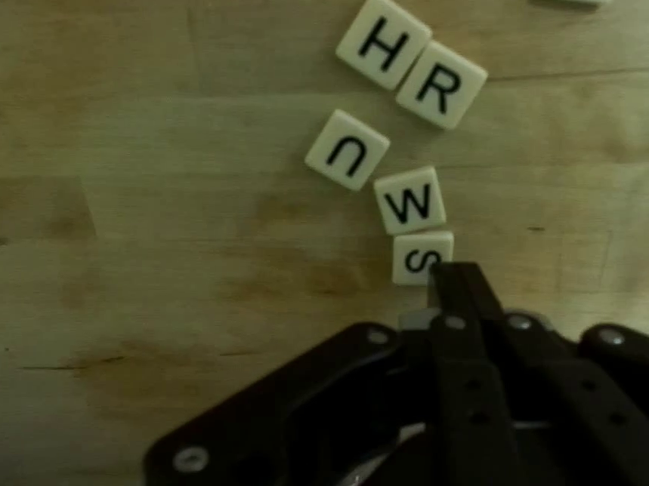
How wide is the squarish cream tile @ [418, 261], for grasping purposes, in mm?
19 millimetres.
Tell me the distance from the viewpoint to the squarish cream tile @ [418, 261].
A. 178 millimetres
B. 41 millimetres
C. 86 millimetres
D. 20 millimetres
A
